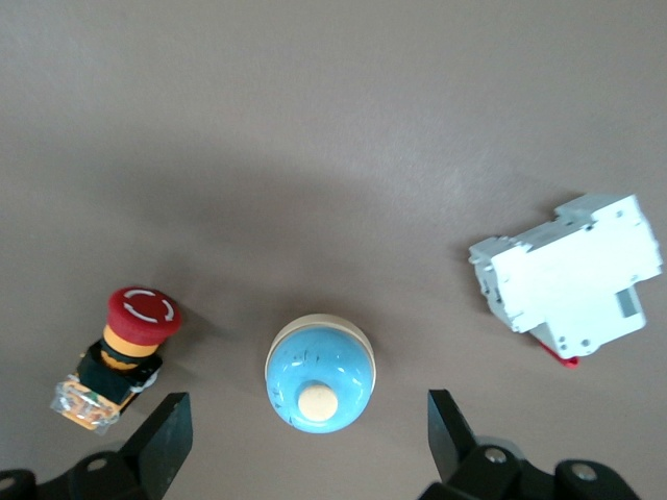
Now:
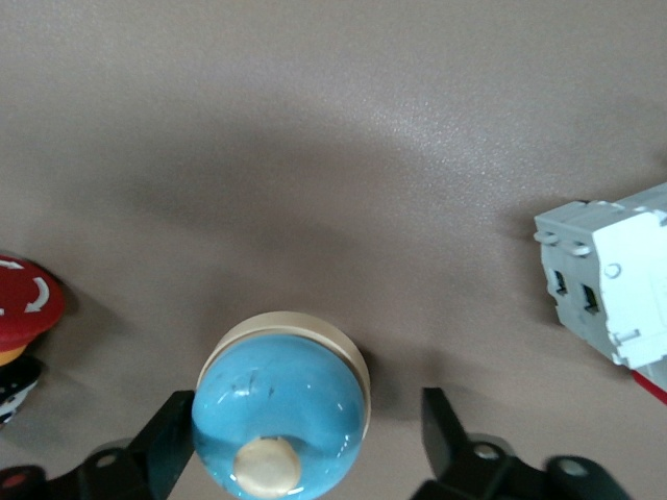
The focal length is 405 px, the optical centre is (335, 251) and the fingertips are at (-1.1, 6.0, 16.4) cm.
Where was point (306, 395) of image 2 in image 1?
[338, 360]
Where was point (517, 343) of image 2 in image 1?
[465, 326]
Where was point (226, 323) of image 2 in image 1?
[281, 323]
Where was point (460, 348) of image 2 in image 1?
[430, 331]
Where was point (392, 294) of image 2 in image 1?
[385, 298]
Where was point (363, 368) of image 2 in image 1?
[369, 347]
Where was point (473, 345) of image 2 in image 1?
[438, 329]
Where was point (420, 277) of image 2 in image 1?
[402, 287]
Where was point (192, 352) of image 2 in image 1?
[259, 343]
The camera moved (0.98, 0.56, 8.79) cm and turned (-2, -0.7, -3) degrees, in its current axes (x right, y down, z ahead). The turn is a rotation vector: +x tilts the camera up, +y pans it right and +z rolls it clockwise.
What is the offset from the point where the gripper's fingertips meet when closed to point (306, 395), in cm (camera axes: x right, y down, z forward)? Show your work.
Same point in image 1: (338, 360)
Lens distortion: small
Corrected for the turn = (338, 360) rotated by (2, 0.7, 3) degrees = (338, 345)
Disparity in y = 345 - 395 = -50 px
Pixels from centre = 345 - 251 = 94 px
Depth = (focal length × move down - pixels from centre × move ahead) / disparity = (405 × 0.56 - 94 × 8.79) / (-50) = (226.8 - 826.26) / (-50) = -599.46 / (-50) = 12.0 cm
Right of the camera = (x - centre x) × depth / focal length = (306 - 335) × 12.0 / 405 = -0.9 cm
Down from the camera = (y - centre y) × depth / focal length = (395 - 251) × 12.0 / 405 = 4.3 cm
Offset = (right, down, depth) - fingertips = (-0.9, 4.3, 12.0) - (-1.1, 6.0, 16.4) = (0.2, -1.7, -4.4) cm
Between the fingers? no
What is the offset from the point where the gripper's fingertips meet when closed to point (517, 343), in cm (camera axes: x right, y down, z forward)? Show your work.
Same point in image 1: (465, 326)
Lens distortion: small
Corrected for the turn = (465, 326) rotated by (2, 0.7, 3) degrees = (466, 319)
Disparity in x = 466 - 517 = -51 px
Pixels from centre = 466 - 335 = 131 px
Depth = (focal length × move right - pixels from centre × move ahead) / disparity = (405 × 0.98 - 131 × 8.79) / (-51) = (396.9 - 1151.49) / (-51) = -754.59 / (-51) = 14.8 cm
Right of the camera = (x - centre x) × depth / focal length = (517 - 335) × 14.8 / 405 = 6.7 cm
Down from the camera = (y - centre y) × depth / focal length = (343 - 251) × 14.8 / 405 = 3.4 cm
Offset = (right, down, depth) - fingertips = (6.7, 3.4, 14.8) - (-1.1, 6.0, 16.4) = (7.8, -2.6, -1.6) cm
Between the fingers? no
